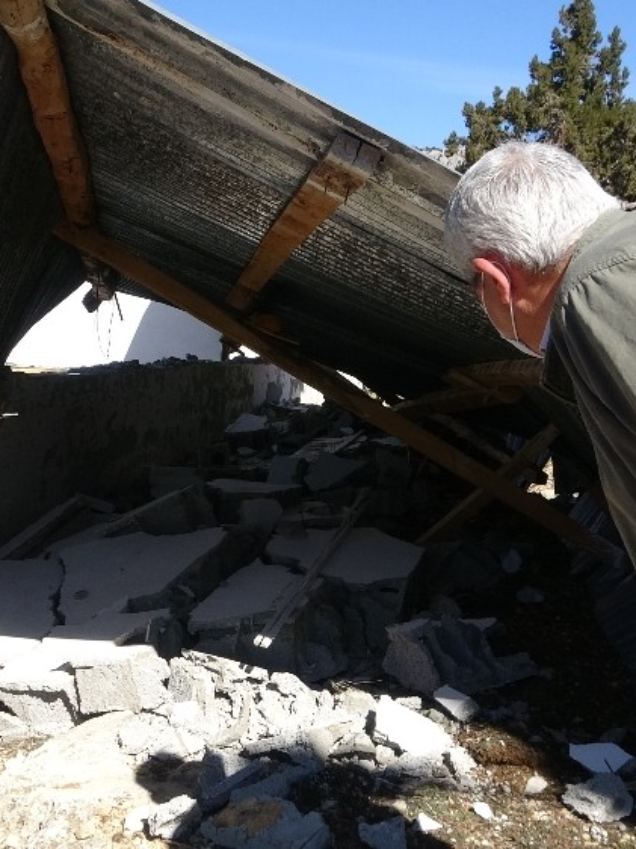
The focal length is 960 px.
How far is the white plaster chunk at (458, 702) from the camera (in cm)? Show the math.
Endpoints: (434, 691), (473, 717)
Physical span ≈ 23.4 cm
Span in the image = sqrt((473 - 434)^2 + (717 - 691)^2) = 47 px
Distance = focal length * physical span / span in the image = 960 * 23.4 / 47 = 478.0 cm
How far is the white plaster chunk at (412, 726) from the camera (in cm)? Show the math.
Endpoints: (373, 706), (448, 749)
Physical span ≈ 39.2 cm
Span in the image = sqrt((448 - 373)^2 + (749 - 706)^2) = 86 px
Distance = focal length * physical span / span in the image = 960 * 39.2 / 86 = 437.6 cm
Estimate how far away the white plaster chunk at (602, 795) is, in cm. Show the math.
Endpoints: (561, 798), (633, 798)
Physical span ≈ 30.1 cm
Span in the image = 633 - 561 = 72 px
Distance = focal length * physical span / span in the image = 960 * 30.1 / 72 = 401.3 cm
